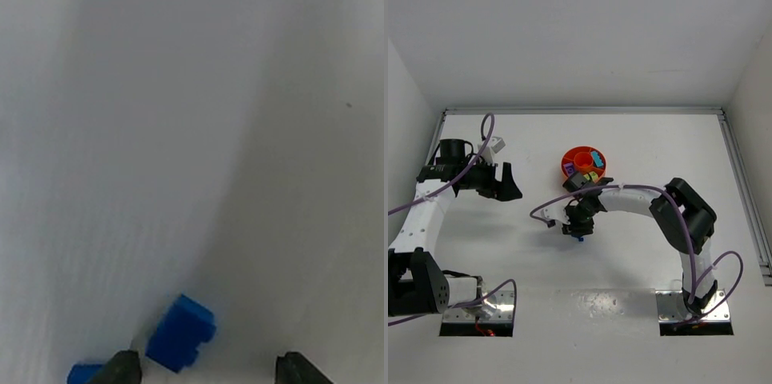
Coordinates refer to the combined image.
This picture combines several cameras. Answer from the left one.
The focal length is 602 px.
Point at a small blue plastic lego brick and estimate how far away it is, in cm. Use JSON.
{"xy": [180, 333], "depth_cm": 14.2}
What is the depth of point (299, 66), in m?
0.126
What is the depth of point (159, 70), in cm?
12.6
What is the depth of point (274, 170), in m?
0.133
